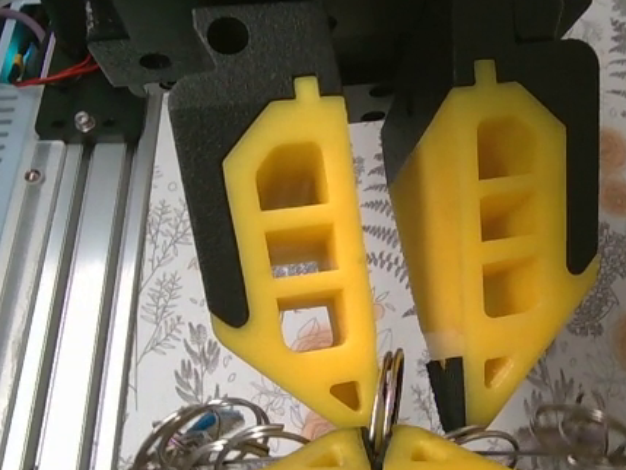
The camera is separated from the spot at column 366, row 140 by 41cm.
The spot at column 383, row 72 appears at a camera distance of 13cm.
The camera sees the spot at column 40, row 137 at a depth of 42cm.
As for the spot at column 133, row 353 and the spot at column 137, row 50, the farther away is the spot at column 133, row 353.
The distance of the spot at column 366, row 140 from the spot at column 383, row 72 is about 28cm.
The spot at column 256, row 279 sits 9cm from the camera.
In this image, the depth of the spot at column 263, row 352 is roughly 9cm.
